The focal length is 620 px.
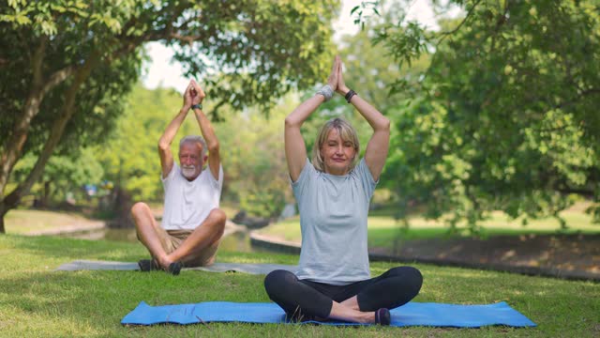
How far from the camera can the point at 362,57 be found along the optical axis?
42.7 meters

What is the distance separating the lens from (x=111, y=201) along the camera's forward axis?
4647cm

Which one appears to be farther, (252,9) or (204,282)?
(252,9)

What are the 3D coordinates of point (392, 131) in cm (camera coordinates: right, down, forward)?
(414, -166, 2762)

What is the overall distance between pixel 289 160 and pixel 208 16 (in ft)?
25.3

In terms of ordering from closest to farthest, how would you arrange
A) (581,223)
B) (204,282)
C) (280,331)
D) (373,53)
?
(280,331) < (204,282) < (581,223) < (373,53)

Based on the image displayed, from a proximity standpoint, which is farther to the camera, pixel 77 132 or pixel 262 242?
pixel 262 242

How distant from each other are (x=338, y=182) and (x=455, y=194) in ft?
55.4

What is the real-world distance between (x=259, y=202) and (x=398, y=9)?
128 feet

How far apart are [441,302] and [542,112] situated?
232 inches

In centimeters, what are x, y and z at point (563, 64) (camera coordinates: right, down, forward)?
(493, -195, 1150)

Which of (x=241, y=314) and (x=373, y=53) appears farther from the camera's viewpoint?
(x=373, y=53)

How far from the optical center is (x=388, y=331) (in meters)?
4.00

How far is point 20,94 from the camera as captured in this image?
13.8 metres

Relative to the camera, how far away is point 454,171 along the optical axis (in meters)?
19.8

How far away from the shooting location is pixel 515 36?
32.8ft

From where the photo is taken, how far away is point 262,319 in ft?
13.8

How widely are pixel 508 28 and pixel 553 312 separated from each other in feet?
18.2

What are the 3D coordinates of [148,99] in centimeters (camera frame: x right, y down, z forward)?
(-1055, -480, 4291)

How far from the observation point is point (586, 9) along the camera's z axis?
10.6 metres

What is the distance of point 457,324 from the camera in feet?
13.8

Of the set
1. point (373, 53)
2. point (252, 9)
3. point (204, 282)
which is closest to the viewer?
point (204, 282)

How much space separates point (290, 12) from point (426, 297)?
24.6 ft
